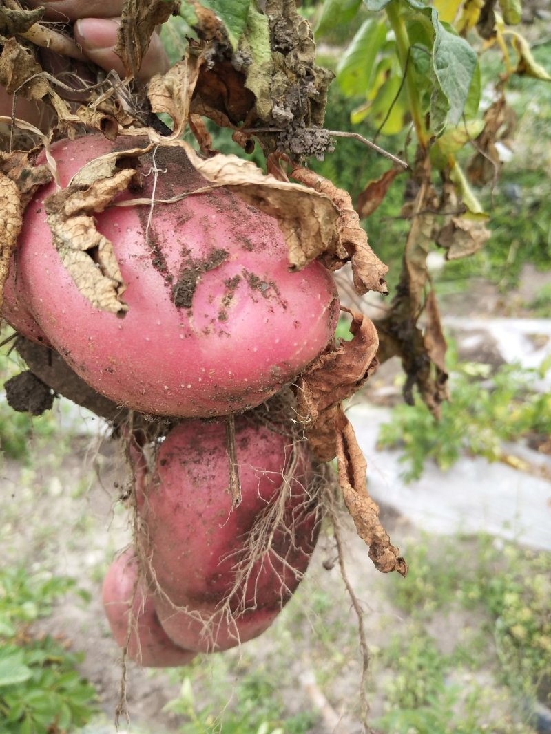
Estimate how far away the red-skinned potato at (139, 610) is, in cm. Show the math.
Edge pixels: (118, 555), (184, 665)
True size ≈ 7.1 cm
Apparent size = √((184 − 118)² + (665 − 555)²) = 128 px
Focal length ≈ 560 px
Distance from the camera = focal length × true size / apparent size = 560 × 7.1 / 128 = 31.1 cm
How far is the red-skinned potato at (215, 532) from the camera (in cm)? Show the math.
Edge pixels: (221, 419), (221, 651)
True size ≈ 10.0 cm
Apparent size = 651 − 419 = 232 px
Distance from the camera = focal length × true size / apparent size = 560 × 10.0 / 232 = 24.1 cm
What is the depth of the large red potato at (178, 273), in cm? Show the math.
Edge pixels: (28, 206), (303, 369)
True size ≈ 9.8 cm
Apparent size = √((303 − 28)² + (369 − 206)²) = 320 px
Distance from the camera = focal length × true size / apparent size = 560 × 9.8 / 320 = 17.1 cm
